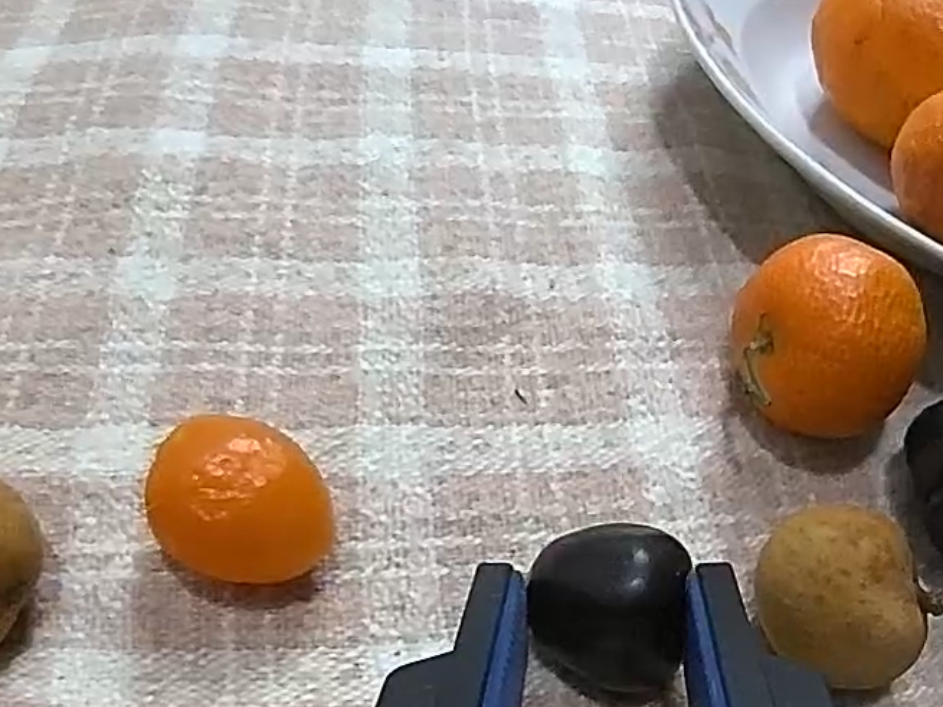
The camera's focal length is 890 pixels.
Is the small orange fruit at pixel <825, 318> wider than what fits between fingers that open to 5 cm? Nope.
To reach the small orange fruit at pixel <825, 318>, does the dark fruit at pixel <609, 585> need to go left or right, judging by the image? Right.
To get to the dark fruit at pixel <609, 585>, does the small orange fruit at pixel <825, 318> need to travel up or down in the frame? Down.
